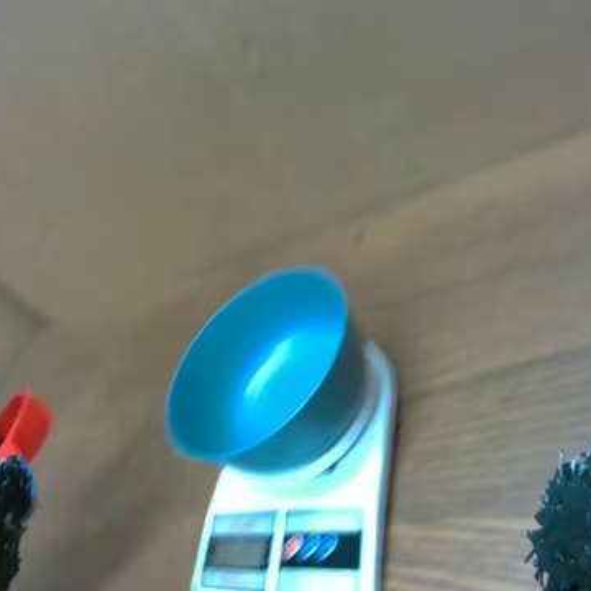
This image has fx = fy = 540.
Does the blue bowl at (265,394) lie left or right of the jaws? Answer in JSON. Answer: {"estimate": "left"}
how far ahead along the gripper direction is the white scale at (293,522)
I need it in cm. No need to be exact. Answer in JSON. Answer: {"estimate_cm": 21}
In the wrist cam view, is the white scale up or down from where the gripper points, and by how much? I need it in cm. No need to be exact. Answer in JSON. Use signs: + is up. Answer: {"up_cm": -24}
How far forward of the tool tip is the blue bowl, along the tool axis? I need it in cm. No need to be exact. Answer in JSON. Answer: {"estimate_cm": 31}
